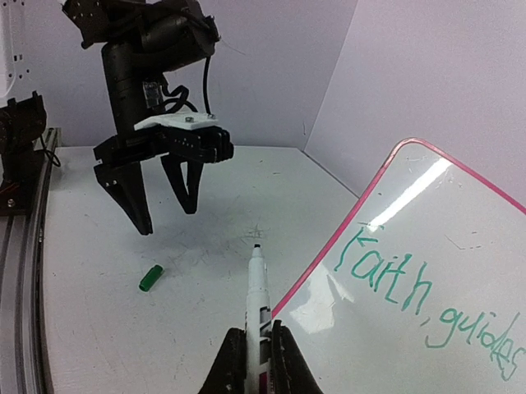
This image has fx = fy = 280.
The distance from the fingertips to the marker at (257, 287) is 0.02 m.
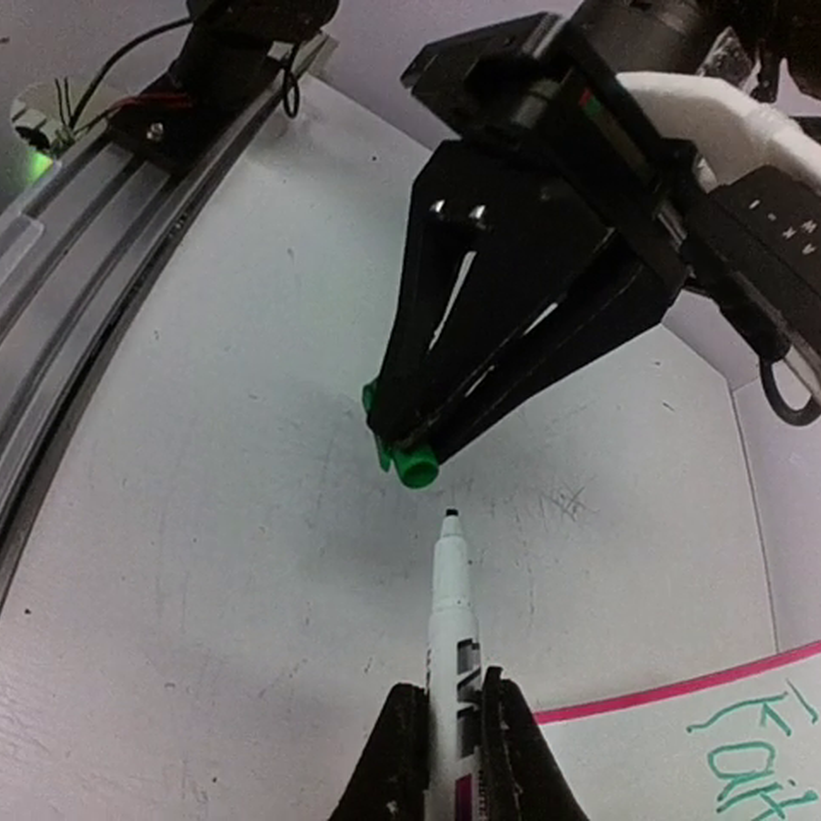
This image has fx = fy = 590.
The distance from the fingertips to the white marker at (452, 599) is 0.02 m.
